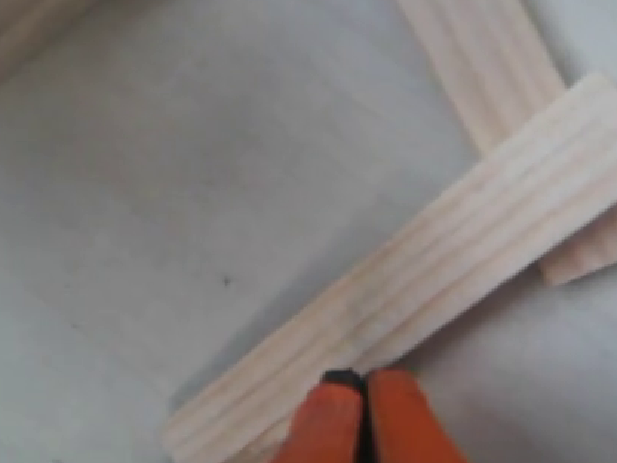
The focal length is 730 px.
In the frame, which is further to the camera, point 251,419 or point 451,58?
point 251,419

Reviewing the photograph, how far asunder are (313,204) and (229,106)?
0.078 ft

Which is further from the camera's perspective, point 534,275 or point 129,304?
point 129,304

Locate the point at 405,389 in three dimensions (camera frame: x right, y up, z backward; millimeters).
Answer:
(14, -23, -106)

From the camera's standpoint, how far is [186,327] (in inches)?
5.95

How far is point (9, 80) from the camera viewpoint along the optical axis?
0.149 meters

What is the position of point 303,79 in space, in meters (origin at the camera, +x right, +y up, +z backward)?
(-0.001, 0.027, -0.132)

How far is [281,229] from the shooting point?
0.140 meters

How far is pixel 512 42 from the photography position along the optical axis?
12.0 cm

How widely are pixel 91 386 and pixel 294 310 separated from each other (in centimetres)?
5.0

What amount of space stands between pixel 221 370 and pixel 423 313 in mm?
46

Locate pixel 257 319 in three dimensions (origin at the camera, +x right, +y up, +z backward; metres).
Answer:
(-0.010, -0.017, -0.146)

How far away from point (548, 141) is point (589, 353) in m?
0.041

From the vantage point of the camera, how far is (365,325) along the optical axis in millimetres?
135

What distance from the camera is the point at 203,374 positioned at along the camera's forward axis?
0.153 meters

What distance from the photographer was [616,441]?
0.131 m

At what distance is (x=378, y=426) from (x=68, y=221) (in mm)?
86

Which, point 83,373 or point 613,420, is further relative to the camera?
point 83,373

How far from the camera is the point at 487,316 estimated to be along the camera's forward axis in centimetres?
13.2

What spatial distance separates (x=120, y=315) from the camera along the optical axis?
0.508 ft
